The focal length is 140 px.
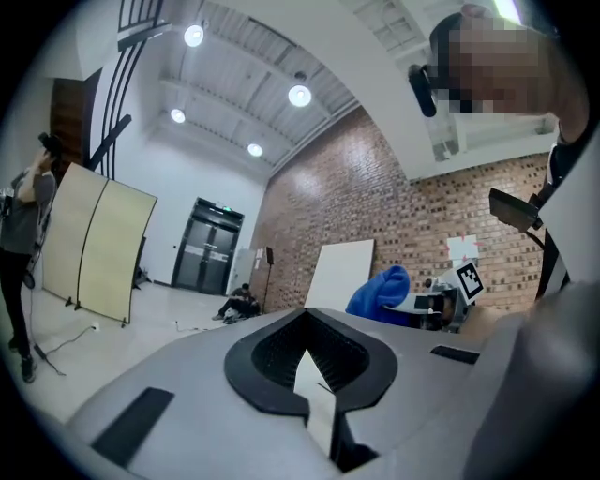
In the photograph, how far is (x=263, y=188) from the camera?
593.2 cm

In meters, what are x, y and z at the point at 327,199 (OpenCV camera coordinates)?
(0.453, -0.760, 2.664)

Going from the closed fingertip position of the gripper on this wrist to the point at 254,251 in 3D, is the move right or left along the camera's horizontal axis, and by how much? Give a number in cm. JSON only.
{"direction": "left", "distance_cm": 165.5}

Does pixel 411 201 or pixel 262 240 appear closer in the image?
pixel 411 201

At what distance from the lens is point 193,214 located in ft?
13.689

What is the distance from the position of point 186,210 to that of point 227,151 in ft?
9.573

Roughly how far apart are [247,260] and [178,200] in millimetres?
3176

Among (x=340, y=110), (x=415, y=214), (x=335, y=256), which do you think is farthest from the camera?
(x=340, y=110)

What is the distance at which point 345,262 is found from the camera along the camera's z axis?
1843mm

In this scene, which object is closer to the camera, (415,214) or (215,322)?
(415,214)

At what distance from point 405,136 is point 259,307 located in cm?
418.0

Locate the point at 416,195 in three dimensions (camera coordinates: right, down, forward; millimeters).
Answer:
(1346, -517, 1403)

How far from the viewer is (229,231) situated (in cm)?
496.9

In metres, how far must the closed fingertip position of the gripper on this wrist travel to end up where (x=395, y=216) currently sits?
1.870

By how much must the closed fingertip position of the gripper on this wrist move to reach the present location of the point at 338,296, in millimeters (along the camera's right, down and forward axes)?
(422, 668, 1551)

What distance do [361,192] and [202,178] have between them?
5.379 meters

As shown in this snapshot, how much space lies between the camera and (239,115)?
11.751 feet

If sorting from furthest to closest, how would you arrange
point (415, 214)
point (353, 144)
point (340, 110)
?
point (340, 110)
point (353, 144)
point (415, 214)

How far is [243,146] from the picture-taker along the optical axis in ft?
16.945

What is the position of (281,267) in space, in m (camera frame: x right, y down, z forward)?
(-0.505, 0.658, 3.146)

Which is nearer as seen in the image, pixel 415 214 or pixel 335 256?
pixel 415 214

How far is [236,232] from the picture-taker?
5.128 m

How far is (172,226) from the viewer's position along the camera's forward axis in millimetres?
3659

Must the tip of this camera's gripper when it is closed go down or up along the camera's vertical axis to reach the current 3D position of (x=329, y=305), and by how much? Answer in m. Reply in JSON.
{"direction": "down", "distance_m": 0.796}

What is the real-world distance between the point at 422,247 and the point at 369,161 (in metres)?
1.641

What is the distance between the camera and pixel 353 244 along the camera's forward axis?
6.214ft

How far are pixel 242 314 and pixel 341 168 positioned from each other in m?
3.746
